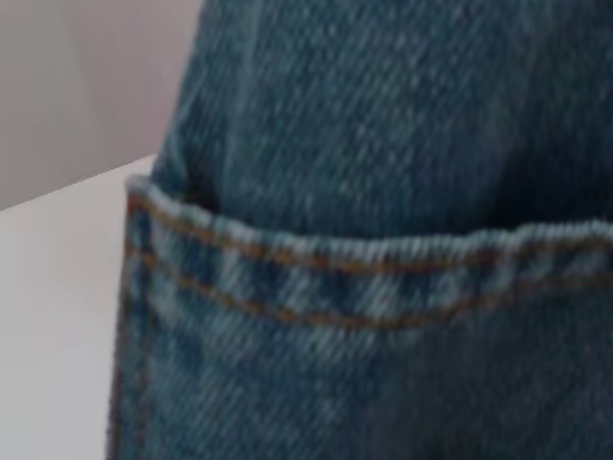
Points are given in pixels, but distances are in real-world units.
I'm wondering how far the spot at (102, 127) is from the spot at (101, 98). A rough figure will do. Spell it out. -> Thirty-one millimetres.
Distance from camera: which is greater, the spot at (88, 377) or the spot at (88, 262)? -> The spot at (88, 262).
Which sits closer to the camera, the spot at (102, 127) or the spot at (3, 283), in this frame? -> The spot at (3, 283).
